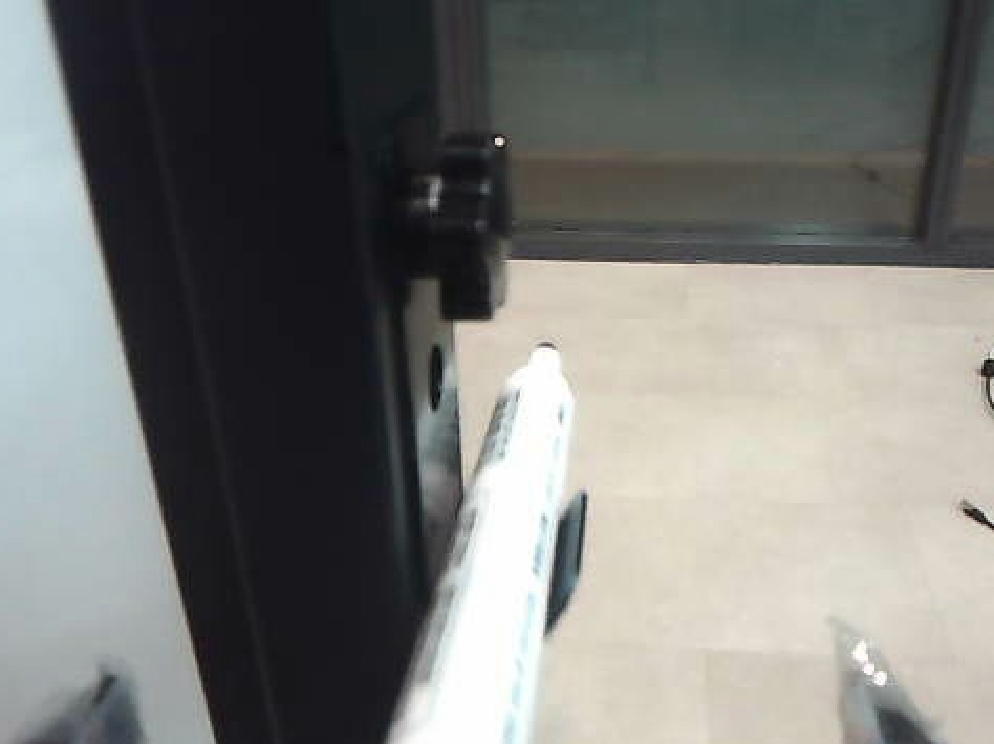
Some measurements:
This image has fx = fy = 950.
Turn the image a quarter turn anticlockwise: which of the black knob at (454, 216) or the pen at (489, 602) is then nearer the left-hand edge?
the black knob
If a waterline drawn on the image rose steadily from its bottom edge, which of the black knob at (454, 216) or the pen at (489, 602) would it reach last?
the black knob
